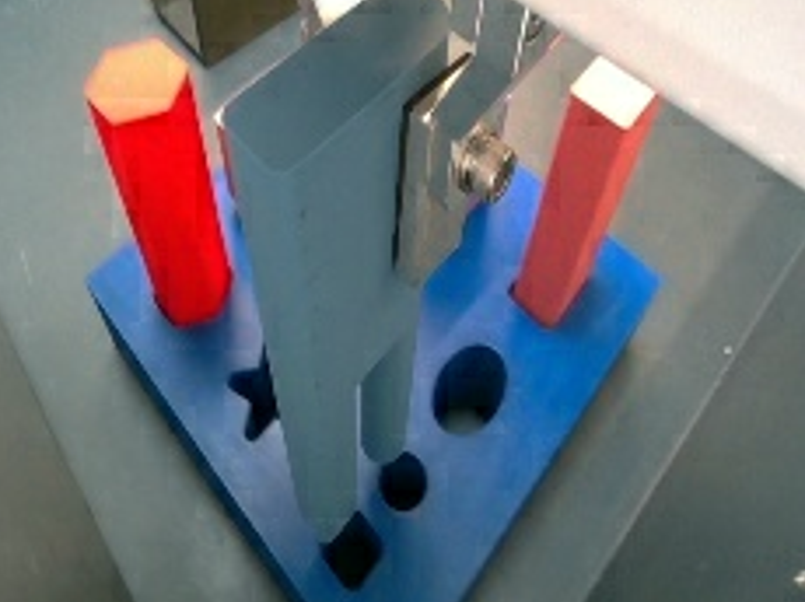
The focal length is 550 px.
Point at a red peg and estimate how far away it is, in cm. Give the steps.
Location: (141, 99)
Edge pixels: (123, 196), (209, 168)
Span in pixels = √((209 − 123)² + (196 − 168)²) = 90 px
Physical span ≈ 3.8 cm
Distance = focal length × physical span / span in pixels = 550 × 3.8 / 90 = 23.2 cm
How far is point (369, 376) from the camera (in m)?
0.20
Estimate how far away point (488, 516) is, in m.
0.24
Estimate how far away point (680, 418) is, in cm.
32.2
